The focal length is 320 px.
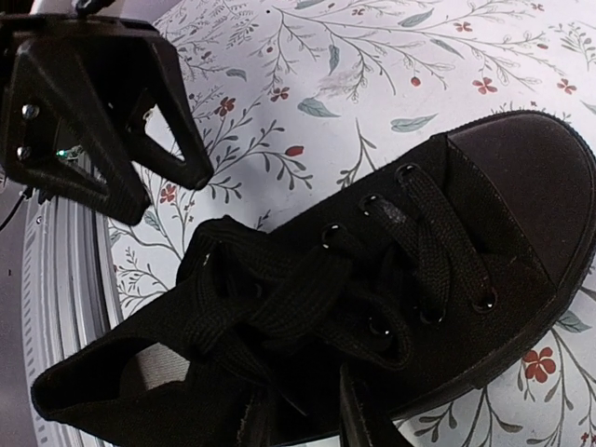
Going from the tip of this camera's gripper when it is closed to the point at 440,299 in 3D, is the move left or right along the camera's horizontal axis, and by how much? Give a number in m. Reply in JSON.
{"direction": "right", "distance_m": 0.040}

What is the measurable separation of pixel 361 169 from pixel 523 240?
94 mm

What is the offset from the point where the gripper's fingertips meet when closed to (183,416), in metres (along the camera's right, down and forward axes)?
(-0.043, 0.019, 0.002)

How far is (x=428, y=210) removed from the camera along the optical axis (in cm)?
9.0

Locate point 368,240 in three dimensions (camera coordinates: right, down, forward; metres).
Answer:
(0.021, 0.006, 0.094)

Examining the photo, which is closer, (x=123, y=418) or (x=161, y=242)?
(x=123, y=418)

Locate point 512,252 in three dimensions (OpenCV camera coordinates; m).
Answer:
(0.063, 0.009, 0.079)

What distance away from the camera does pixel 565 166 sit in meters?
0.077

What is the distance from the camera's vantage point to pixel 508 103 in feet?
0.459

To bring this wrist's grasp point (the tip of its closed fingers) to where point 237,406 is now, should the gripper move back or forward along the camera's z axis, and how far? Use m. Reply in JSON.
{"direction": "back", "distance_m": 0.023}

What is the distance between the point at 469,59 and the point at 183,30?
1.099 ft

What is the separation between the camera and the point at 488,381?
8.5 centimetres

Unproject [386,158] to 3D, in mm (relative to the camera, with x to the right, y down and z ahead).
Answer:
(45, -32, 156)

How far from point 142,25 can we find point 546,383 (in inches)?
10.13

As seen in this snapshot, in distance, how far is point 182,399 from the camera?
3.70 inches

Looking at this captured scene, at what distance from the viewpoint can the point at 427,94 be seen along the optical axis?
16.2 cm

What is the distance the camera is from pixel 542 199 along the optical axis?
0.256ft

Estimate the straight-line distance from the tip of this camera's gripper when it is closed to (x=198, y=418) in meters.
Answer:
0.042

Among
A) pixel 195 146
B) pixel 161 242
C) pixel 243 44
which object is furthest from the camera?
pixel 243 44

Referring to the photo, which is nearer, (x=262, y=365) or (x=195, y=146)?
(x=262, y=365)

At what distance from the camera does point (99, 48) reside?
4.21 inches

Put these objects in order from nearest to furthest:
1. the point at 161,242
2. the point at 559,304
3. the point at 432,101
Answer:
the point at 559,304 < the point at 432,101 < the point at 161,242

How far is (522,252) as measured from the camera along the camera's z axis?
0.078 metres

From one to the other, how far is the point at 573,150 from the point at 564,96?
0.301ft

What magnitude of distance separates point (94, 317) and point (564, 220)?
0.900ft

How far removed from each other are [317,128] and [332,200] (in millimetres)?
84

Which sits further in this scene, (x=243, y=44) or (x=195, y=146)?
(x=243, y=44)
